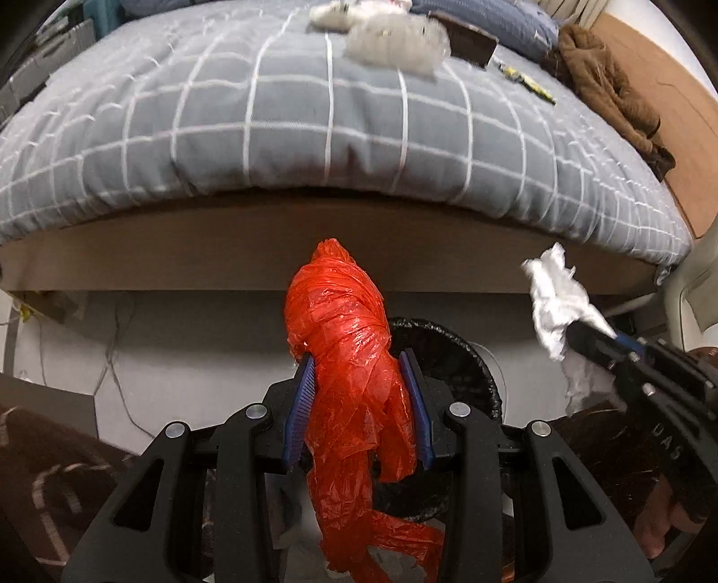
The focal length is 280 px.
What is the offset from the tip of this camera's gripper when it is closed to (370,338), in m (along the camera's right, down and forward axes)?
(0.006, -0.018, -0.026)

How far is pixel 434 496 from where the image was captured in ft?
0.941

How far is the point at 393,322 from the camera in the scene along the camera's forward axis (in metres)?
0.351

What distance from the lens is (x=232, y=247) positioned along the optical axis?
0.245 m

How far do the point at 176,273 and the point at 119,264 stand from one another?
81 millimetres

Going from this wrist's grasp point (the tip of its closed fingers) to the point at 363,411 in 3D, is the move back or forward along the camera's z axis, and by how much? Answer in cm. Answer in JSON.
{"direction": "back", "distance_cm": 4.0}

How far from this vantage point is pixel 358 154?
5.91 inches

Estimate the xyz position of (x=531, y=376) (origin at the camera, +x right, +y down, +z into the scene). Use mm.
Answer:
(492, 228, 640)

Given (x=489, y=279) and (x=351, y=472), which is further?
(x=489, y=279)

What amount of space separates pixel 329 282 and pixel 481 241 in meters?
0.210

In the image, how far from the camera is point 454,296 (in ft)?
2.215

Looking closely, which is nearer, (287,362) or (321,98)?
(321,98)

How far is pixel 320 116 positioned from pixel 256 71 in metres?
0.058

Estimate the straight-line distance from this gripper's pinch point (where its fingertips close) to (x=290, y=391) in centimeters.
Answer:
4.8

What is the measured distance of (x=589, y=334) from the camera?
0.365 ft

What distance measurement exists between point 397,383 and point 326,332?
0.109 feet

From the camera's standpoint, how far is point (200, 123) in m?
0.121

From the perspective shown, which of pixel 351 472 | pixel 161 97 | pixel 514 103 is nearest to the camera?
pixel 351 472

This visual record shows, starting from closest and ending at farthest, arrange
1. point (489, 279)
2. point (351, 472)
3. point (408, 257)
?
1. point (351, 472)
2. point (408, 257)
3. point (489, 279)

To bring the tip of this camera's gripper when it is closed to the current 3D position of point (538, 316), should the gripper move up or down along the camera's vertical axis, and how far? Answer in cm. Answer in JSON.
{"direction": "up", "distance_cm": 2.2}

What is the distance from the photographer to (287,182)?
0.159 meters

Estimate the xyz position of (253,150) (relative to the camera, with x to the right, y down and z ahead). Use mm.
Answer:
(-59, -83, 135)

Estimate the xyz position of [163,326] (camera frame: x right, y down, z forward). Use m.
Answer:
(-0.444, 0.073, 0.520)

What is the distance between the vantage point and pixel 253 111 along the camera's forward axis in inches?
4.95

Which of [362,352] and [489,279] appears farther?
[489,279]

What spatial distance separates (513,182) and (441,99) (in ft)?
0.261

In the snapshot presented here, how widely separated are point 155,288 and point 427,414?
389mm
